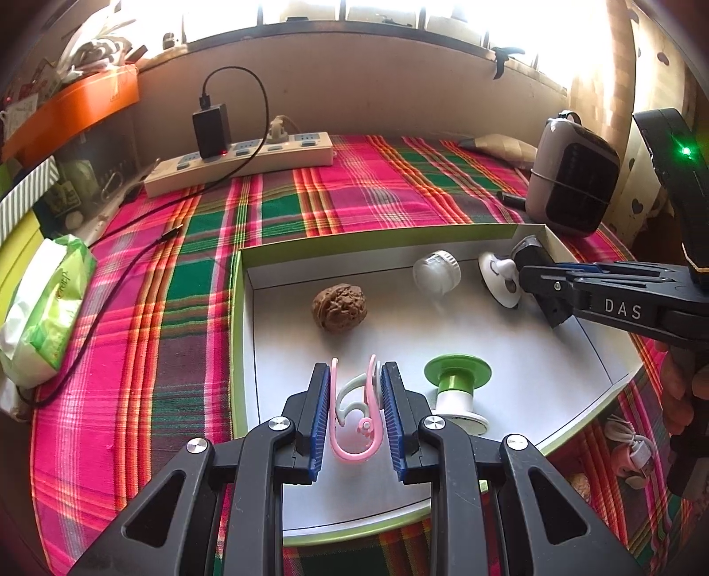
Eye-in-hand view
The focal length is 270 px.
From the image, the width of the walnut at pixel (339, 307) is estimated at 1 in.
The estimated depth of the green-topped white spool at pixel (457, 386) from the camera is 4 in.
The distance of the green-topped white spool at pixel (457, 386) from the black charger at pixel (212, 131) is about 14 in.
